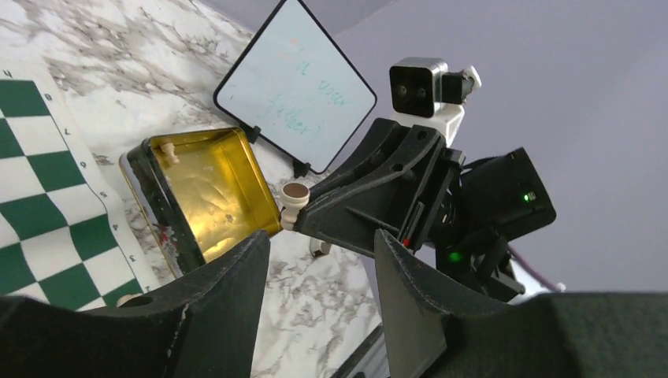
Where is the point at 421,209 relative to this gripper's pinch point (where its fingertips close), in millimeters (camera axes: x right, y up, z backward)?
(67, 7, -93)

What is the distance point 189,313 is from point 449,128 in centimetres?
24.4

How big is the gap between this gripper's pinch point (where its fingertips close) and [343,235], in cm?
7.1

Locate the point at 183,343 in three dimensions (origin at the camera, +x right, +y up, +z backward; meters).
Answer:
(-0.029, -0.029, -0.064)

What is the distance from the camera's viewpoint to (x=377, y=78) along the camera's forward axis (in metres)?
0.86

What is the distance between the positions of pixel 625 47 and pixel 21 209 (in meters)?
0.93

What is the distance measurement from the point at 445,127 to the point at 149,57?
0.43 meters

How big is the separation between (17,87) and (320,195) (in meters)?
0.33

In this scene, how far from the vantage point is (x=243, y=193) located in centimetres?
53.7

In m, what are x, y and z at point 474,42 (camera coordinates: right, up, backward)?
(0.308, 0.336, -0.758)

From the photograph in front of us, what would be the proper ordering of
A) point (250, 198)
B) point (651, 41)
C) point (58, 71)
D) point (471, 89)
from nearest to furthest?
point (471, 89), point (58, 71), point (250, 198), point (651, 41)

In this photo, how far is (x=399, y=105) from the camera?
0.944ft

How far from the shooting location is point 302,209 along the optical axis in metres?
0.20

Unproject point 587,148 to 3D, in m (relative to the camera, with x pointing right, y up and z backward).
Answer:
(0.496, 0.089, -0.669)

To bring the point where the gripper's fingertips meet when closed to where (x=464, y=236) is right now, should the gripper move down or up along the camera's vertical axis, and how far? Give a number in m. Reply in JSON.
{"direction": "down", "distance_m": 0.022}

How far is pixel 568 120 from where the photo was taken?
683 millimetres

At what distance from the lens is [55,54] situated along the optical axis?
361 millimetres

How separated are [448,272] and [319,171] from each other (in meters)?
0.45

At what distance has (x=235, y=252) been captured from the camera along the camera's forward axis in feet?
0.37

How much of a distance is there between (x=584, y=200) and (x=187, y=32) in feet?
2.63

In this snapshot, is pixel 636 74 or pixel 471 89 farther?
pixel 636 74

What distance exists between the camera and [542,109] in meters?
0.70

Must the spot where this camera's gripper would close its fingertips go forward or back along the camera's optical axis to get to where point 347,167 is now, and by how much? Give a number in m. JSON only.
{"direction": "forward", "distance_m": 0.092}

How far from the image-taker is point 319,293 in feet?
2.09

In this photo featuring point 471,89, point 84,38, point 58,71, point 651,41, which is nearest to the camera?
point 471,89

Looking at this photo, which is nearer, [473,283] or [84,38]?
[473,283]

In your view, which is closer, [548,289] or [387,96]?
[548,289]
